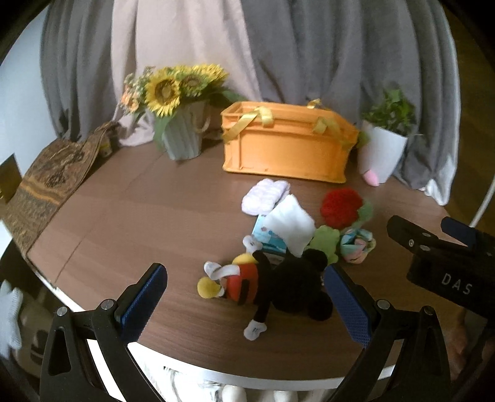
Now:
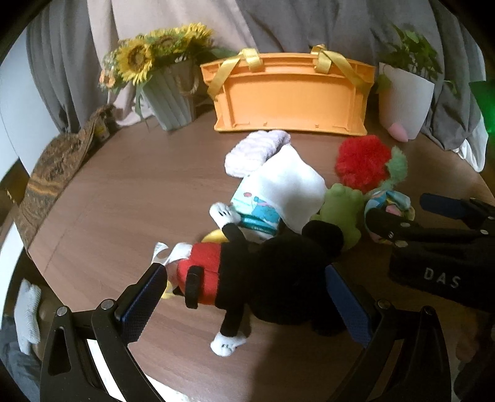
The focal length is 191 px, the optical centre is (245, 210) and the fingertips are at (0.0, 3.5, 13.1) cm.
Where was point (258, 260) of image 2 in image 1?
[279, 273]
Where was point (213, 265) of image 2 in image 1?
[254, 278]
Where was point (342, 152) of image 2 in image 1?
[327, 201]
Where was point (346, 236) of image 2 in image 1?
[328, 259]
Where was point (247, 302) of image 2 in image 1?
[271, 300]
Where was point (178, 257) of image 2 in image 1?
[230, 274]
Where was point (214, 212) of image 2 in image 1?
[246, 242]
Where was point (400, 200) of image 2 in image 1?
[365, 235]
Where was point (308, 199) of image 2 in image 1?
[304, 234]
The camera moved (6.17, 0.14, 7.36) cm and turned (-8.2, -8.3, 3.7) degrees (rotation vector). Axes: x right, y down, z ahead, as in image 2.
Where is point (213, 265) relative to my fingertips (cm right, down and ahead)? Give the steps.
Same point in image 1: (254, 278)
Lens distortion: small
Without the rotation = (254, 278) rotated by (8.2, 8.3, -3.7) degrees = (285, 248)
Parallax in x = 285 - 213 = 72 px
Pixels from centre = 285 - 245 = 40 px
Depth = (focal length * move right - pixels from centre * move ahead) / parallax = (191 * 6.17 - 40 * 7.36) / 72 = (1178.47 - 294.4) / 72 = 884.07 / 72 = 12.3 cm
Right of the camera ~ -2.1 cm
Down from the camera ~ 3.7 cm
From the fingertips = (right, down, depth) - fingertips = (-2.1, 3.7, 12.3) - (0.0, 3.5, 13.1) = (-2.1, 0.2, -0.8) cm
Between the fingers? maybe
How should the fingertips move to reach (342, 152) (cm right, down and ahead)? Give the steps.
Same point in image 1: (327, 201)
Lens distortion: too large to triangulate
Depth ~ 19.5 cm
Right of the camera ~ 11.3 cm
Down from the camera ~ -6.8 cm
From the fingertips = (right, down, depth) - fingertips = (11.3, -6.8, 19.5) - (0.0, 3.5, 13.1) = (11.3, -10.3, 6.4) cm
Between the fingers? no
